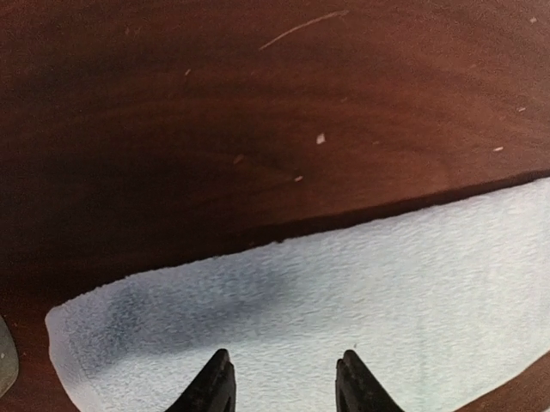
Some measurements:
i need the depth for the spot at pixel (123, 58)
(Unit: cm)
The camera is 11.7 cm from the spot at pixel (123, 58).
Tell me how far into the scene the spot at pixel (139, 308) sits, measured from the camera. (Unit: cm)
12.1 cm, roughly.
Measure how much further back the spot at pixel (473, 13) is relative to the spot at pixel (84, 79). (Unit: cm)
I'd say 2.7 cm.
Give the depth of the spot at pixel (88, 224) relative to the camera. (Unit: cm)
I'd say 12.0 cm.
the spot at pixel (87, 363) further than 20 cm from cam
Nope
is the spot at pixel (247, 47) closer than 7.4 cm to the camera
Nope
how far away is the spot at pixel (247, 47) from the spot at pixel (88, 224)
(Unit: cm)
Around 11.7 cm, point to point.
